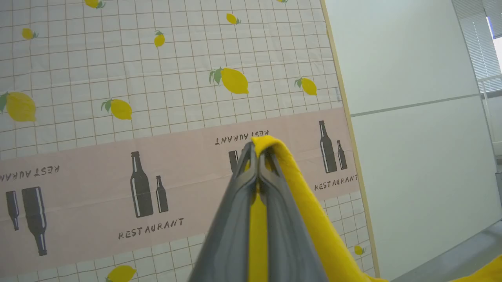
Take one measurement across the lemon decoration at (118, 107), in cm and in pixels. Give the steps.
Actual size ~ 7.7 cm
Edge pixels: (105, 101), (131, 114)
Size in the image = sqrt((131 - 105)**2 + (114 - 101)**2) = 29 px
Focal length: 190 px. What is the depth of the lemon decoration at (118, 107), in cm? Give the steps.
Depth = focal length * actual size / size in the image = 190 * 7.7 / 29 = 50.4 cm
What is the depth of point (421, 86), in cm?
101.9
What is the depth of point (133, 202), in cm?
50.6
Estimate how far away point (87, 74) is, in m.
0.510
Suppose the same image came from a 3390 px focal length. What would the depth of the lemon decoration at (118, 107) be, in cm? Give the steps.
Depth = focal length * actual size / size in the image = 3390 * 7.7 / 29 = 900.1 cm
